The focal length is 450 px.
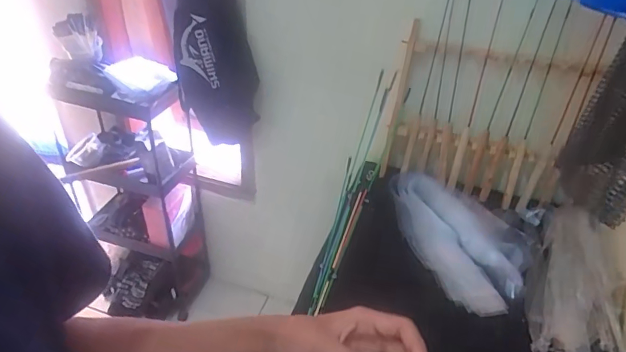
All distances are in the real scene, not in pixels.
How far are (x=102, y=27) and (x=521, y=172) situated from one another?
1.150 meters

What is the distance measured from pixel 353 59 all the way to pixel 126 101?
0.573 m

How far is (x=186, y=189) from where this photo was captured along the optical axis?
1.425 meters

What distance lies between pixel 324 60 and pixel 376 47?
0.659 feet

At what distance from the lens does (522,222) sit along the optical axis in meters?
1.015

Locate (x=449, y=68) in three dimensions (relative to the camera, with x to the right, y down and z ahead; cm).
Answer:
(31.6, -25.0, 104.7)

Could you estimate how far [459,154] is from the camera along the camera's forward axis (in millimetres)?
1055

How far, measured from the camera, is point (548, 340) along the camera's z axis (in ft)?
2.427

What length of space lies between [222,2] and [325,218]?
70.6 centimetres

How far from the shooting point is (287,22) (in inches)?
49.93

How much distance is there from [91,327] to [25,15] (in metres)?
1.067

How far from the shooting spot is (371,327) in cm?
39.5

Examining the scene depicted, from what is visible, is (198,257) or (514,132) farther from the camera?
(198,257)

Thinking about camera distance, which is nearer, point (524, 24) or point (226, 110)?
point (524, 24)

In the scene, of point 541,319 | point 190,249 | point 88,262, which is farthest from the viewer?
point 190,249

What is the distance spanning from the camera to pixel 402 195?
39.44 inches

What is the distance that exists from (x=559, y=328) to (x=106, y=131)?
4.356ft

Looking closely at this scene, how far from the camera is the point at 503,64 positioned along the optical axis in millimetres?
976

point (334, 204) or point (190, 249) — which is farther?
point (190, 249)

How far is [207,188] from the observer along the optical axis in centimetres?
148.8

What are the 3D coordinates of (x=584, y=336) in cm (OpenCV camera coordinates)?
(44.1, 26.1, 73.4)

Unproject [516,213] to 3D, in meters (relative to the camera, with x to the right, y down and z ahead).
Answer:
(0.459, 0.084, 1.019)

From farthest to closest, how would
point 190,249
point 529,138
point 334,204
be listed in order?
1. point 190,249
2. point 334,204
3. point 529,138
